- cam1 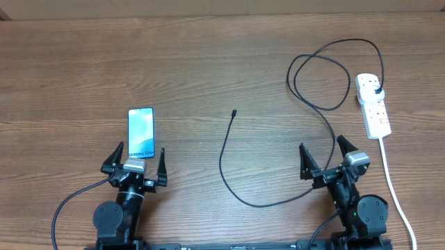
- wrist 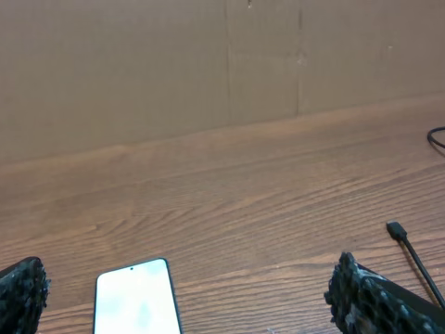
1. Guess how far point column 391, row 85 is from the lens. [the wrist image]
Roughly 68.8 centimetres.
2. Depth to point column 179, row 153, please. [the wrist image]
Roughly 54.8 centimetres.
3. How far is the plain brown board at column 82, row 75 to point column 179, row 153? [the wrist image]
Roughly 23.1 centimetres.
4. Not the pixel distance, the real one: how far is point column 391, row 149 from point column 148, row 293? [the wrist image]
Roughly 43.0 centimetres.
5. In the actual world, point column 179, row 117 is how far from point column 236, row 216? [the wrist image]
Roughly 30.0 centimetres.
